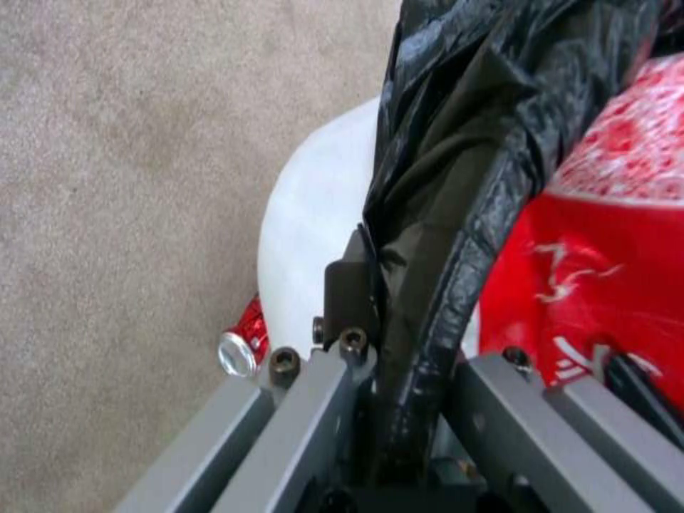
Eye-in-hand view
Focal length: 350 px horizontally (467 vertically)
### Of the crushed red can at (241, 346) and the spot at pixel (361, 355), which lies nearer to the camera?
The spot at pixel (361, 355).

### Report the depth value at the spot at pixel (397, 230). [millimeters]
115 mm.

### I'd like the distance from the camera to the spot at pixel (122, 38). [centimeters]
41.2 cm.

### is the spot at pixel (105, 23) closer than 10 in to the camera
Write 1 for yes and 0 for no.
0

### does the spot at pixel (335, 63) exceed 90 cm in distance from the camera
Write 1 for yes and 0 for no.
0

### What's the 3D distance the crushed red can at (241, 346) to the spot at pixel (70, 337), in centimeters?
17.5 cm.

